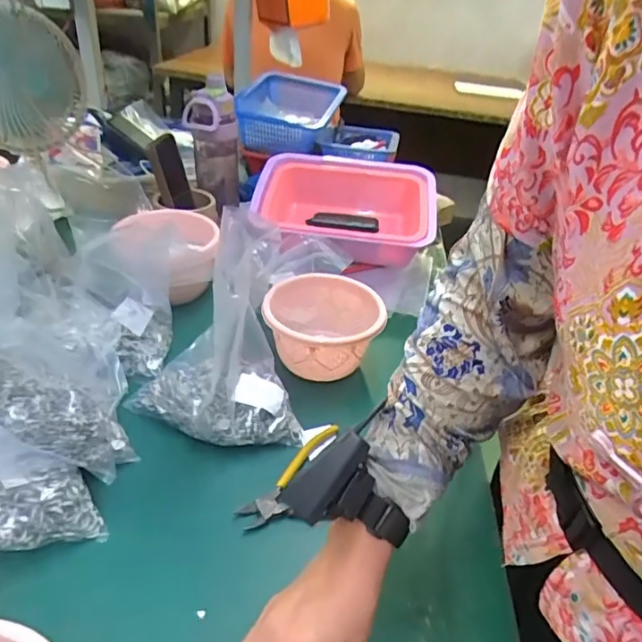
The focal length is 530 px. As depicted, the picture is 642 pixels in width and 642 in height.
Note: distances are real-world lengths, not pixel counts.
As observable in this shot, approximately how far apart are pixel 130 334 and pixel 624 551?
0.576m

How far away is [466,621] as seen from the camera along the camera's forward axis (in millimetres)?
443

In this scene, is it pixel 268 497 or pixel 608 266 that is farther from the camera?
pixel 268 497

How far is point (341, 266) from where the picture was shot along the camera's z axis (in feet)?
2.620

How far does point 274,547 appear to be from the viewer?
485 millimetres

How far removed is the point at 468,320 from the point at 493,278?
0.044 meters

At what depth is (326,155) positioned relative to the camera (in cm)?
105.5

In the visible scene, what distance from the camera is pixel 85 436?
0.480 m

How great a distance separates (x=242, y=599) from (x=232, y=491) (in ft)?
0.353

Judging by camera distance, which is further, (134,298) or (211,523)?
(134,298)

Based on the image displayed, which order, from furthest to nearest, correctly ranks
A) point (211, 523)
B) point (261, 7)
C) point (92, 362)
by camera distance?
point (261, 7) > point (92, 362) > point (211, 523)

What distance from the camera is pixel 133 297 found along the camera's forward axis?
687 millimetres

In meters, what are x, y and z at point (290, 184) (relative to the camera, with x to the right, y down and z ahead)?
(-0.058, -0.254, 0.992)

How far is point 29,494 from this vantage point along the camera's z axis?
0.458m

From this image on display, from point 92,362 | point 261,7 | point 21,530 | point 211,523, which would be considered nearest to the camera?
point 21,530

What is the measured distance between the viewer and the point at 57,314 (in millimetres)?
646

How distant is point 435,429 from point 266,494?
22.1 centimetres

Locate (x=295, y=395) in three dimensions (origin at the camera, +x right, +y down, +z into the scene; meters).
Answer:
(-0.036, 0.106, 0.757)

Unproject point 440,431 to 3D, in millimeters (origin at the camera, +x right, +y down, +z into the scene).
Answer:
(85, 79, 380)

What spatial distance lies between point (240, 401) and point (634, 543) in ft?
1.275

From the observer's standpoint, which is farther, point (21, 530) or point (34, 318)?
point (34, 318)

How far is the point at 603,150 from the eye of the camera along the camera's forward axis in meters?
0.237

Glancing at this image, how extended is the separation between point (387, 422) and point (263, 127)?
87.5cm
